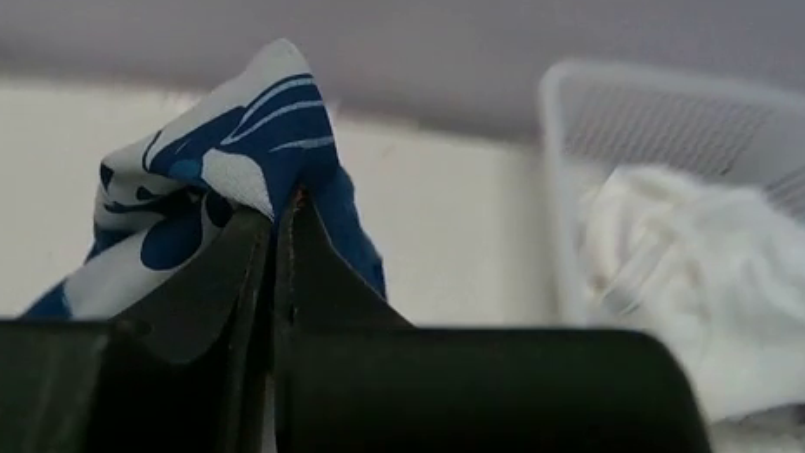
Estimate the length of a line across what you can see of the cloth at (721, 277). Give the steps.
Actual size: about 16.6 cm
Edges: (721, 186), (721, 419)
Apparent size = 419 - 186 = 233 px
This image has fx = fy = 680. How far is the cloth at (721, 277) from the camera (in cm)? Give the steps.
Distance = focal length * actual size / apparent size = 680 * 16.6 / 233 = 48.4 cm
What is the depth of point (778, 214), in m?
0.481
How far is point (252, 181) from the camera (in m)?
0.135
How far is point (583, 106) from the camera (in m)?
0.574
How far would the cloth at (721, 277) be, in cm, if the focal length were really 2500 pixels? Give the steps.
Distance = focal length * actual size / apparent size = 2500 * 16.6 / 233 = 178.1 cm
